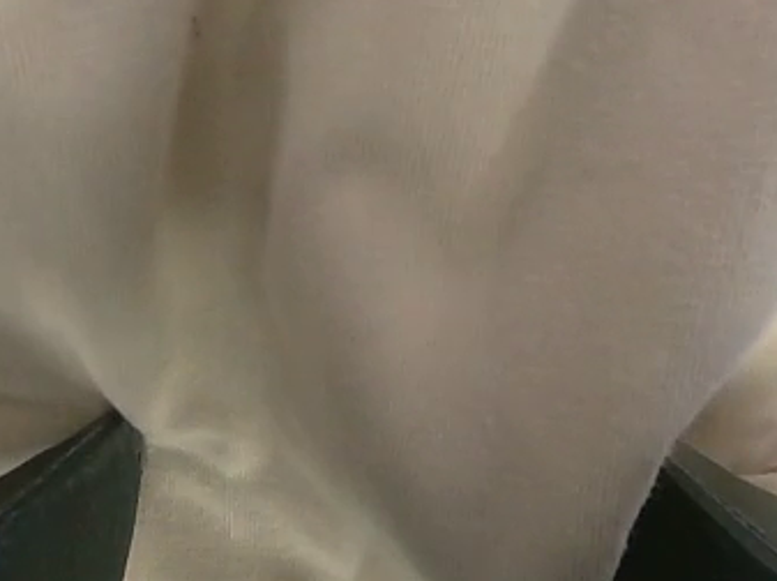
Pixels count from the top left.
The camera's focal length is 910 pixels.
[request] How far must I translate sideways so my jaws align with the tan cloth seen at (386, 127)? Reply in plain English.
[reply] Approximately 0.003 m to the right.
[request] What advance is still needed to bring the fingertips level with the tan cloth seen at (386, 127)? Reply in plain English.
[reply] Around 0.015 m forward.
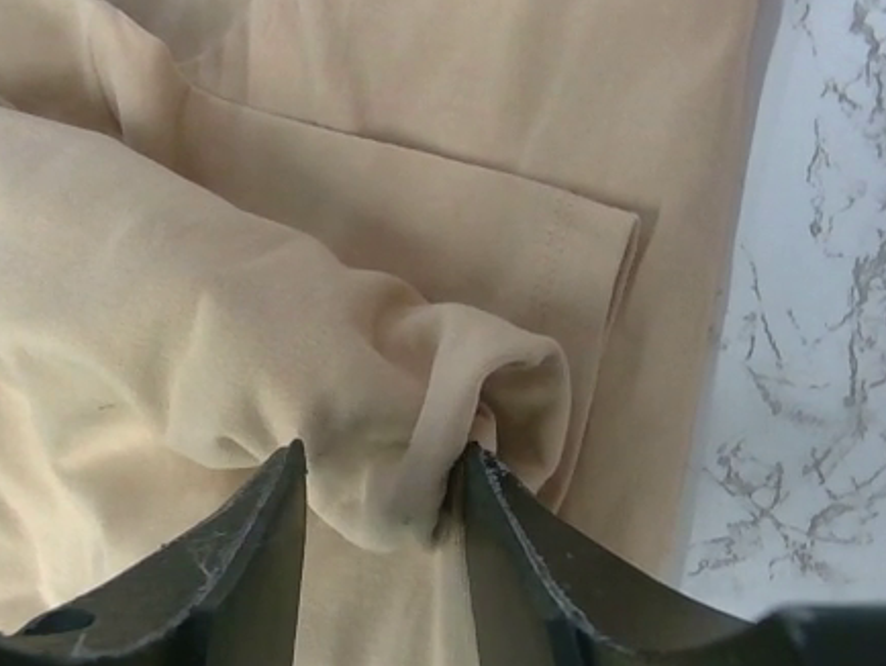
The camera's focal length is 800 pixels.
[request] How far must I translate sideways so my jaws align with the tan cloth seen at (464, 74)? Reply in plain English.
[reply] Approximately 0.019 m to the right.
[request] What advance is still needed to bring the fingertips level with the tan cloth? Reply in plain English.
[reply] Around 0.090 m forward.
